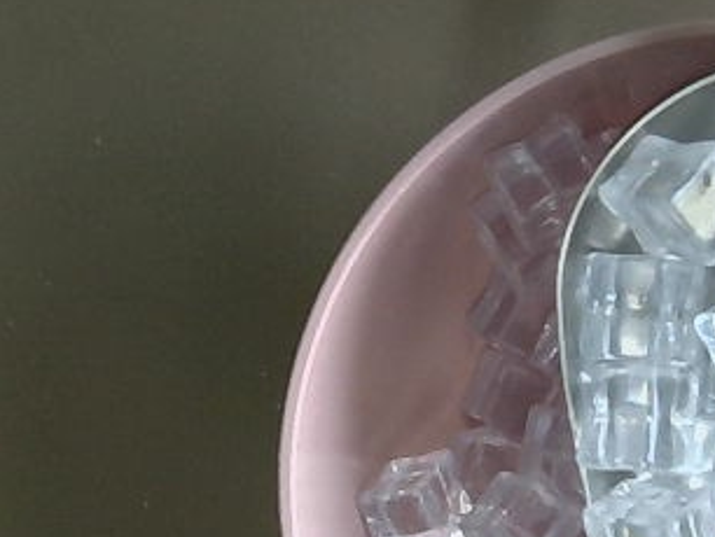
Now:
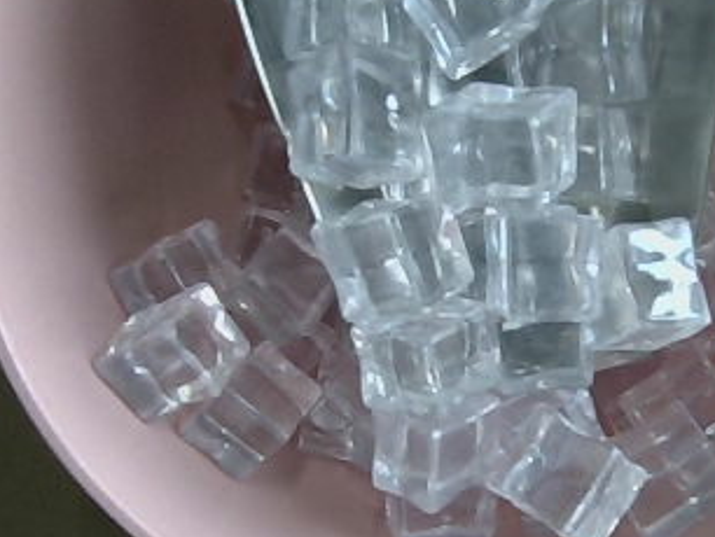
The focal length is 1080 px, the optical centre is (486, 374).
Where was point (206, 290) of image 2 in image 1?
[457, 533]
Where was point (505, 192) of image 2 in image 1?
out of view
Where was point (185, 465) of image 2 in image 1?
out of view
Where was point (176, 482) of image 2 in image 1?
out of view
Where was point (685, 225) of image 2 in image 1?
out of view
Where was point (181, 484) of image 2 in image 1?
out of view
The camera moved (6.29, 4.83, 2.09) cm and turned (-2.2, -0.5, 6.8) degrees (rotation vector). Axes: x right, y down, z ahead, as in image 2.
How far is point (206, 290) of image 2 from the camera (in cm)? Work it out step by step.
Same point in image 1: (457, 533)
Lens distortion: small
Without the rotation = (457, 533) rotated by (2.2, 0.5, -6.8) degrees = (483, 493)
Parallax in x = 483 - 206 = 277 px
Pixels from centre = 483 - 486 = -3 px
Depth = (focal length * move right - pixels from centre * move ahead) / parallax = (1080 * 6.29 - (-3) * 2.09) / 277 = (6793.2 - (-6.27)) / 277 = 6799.47 / 277 = 24.5 cm
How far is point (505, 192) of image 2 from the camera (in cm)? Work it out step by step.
Same point in image 1: out of view, so can't triangulate
Depth by eye ≈ 21.8 cm
